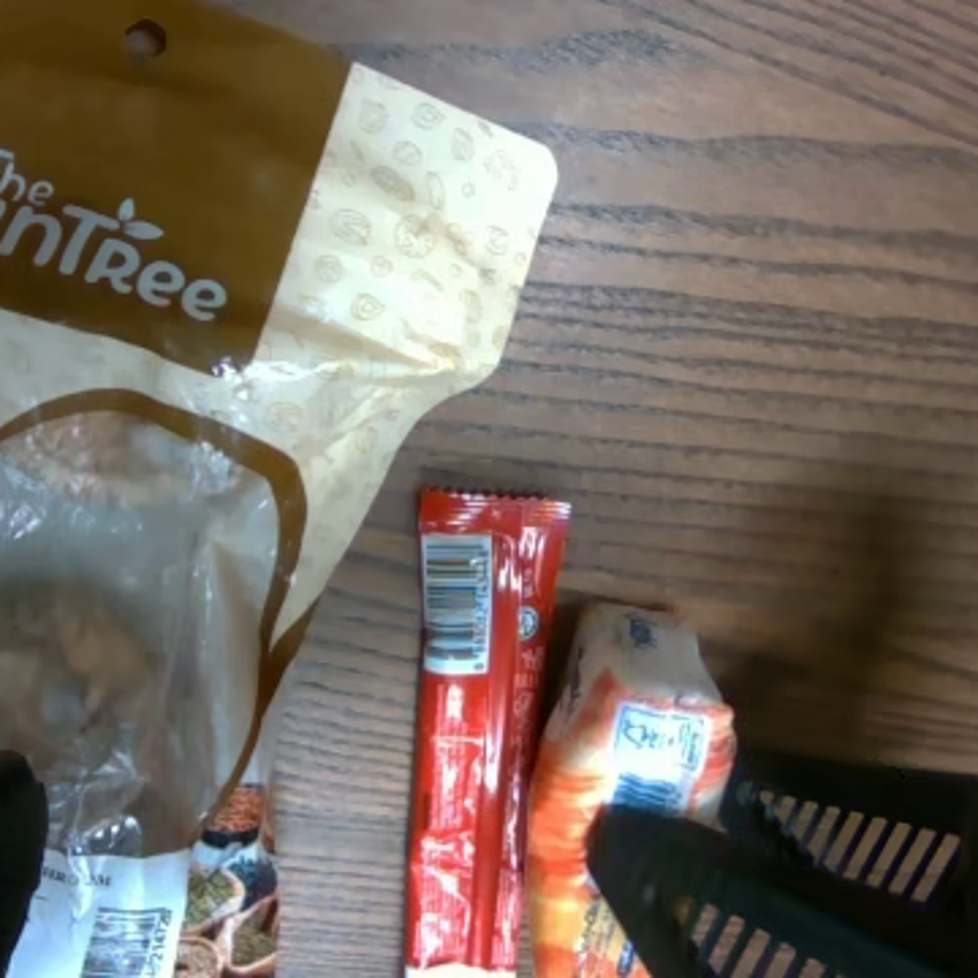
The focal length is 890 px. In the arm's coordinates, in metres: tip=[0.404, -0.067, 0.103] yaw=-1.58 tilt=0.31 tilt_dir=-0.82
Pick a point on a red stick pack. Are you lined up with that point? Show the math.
Red stick pack: pixel (487, 533)
Spot straight below the gripper: (377, 525)
Gap right in the picture ≈ 0.023 m
Gap up in the picture ≈ -0.001 m
Picture right, in the arm's axes = (cos(yaw), sin(yaw)) = (cos(-1.58), sin(-1.58)) = (-0.009, -1.000)
Picture up, in the arm's axes = (-sin(yaw), cos(yaw)) = (1.000, -0.009)
Move = gap right · picture right + gap up · picture up = 0.023 · (-0.009, -1.000) + (-0.001) · (1.000, -0.009) = (-0.001, -0.023) m
New position = tip + move = (0.404, -0.067) + (-0.001, -0.023) = (0.403, -0.090) m
Distance to move = √((-0.001)² + (-0.023)²) = 0.023 m
Lined up (within 0.02 m)? 0.023 ≥ 0.02, so no
